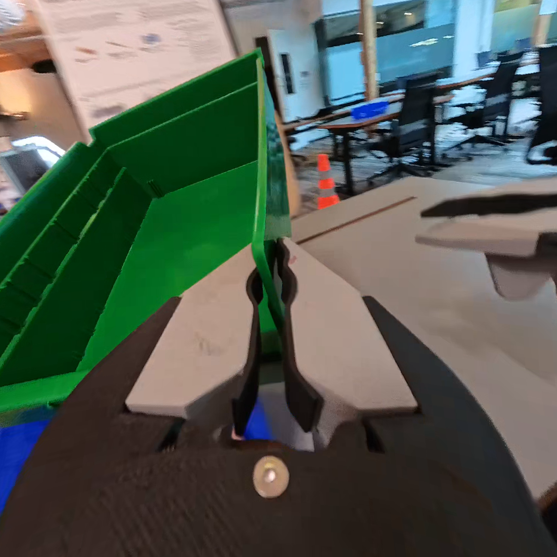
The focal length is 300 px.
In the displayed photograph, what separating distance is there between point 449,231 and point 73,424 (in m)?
0.21

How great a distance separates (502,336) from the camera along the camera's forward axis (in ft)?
1.27

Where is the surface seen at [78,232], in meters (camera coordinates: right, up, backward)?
(-0.177, 0.041, -0.262)

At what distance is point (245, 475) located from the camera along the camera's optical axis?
0.169 ft

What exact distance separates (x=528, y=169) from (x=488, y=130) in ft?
5.05

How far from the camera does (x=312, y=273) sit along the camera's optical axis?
10.6 centimetres

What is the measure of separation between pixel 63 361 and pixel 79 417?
197 millimetres

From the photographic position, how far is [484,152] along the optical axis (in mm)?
3690

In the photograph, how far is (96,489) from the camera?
50mm

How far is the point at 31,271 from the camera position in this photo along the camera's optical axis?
21.6 cm

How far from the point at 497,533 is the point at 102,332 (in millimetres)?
262

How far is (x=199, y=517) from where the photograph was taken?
0.05m

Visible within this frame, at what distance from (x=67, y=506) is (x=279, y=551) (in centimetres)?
3.3

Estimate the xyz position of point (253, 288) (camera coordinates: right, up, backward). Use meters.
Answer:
(-0.009, -0.003, -0.102)

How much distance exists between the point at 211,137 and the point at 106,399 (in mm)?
316

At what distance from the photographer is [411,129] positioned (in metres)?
2.92

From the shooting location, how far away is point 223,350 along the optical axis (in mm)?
78

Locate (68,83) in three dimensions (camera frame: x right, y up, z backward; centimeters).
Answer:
(-33.9, 31.4, -46.7)
